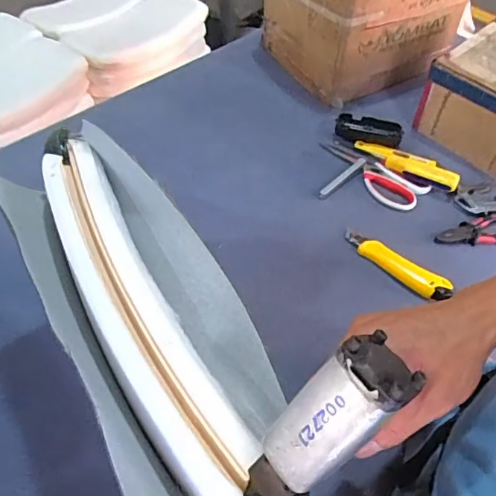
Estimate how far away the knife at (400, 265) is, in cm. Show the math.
Opposite edges: (345, 236), (451, 296)
Real span parallel to the image plane: about 16.7 cm
Span in the image = sqrt((451 - 345)^2 + (296 - 236)^2) = 122 px
Focal length: about 500 px
Distance = focal length * real span / span in the image = 500 * 16.7 / 122 = 68.4 cm
